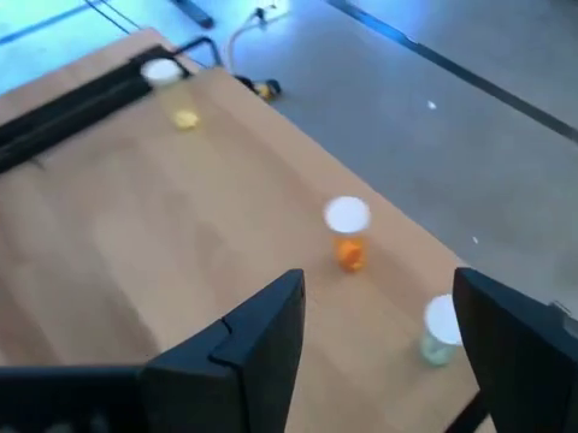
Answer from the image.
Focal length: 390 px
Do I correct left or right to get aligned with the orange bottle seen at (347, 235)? Left
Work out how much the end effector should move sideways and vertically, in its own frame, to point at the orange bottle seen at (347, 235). 1.1 cm left; 3.7 cm down
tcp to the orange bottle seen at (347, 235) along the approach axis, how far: ~12.0 cm
